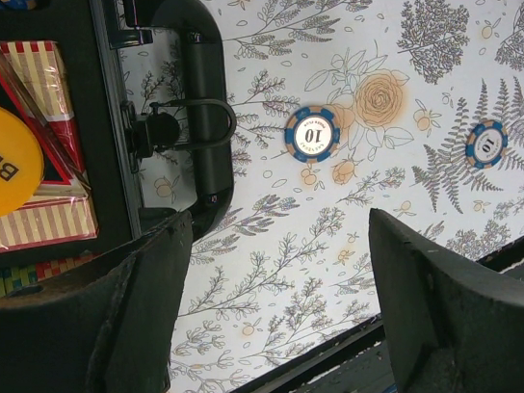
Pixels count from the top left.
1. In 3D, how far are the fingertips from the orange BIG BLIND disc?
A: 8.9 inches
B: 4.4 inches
B
